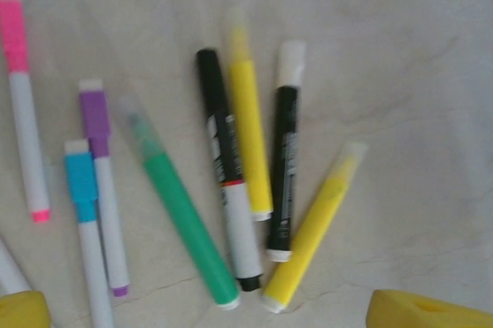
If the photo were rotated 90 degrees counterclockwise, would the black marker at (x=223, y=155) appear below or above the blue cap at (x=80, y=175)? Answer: above
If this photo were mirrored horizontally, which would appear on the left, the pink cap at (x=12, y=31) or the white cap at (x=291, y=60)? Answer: the white cap
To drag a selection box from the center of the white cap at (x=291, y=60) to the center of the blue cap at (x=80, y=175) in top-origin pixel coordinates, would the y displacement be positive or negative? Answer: positive
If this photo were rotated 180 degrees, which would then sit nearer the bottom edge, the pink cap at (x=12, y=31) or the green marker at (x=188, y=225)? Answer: the pink cap
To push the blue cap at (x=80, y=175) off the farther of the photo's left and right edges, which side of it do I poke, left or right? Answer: left
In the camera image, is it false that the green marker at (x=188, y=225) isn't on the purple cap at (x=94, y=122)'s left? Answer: no
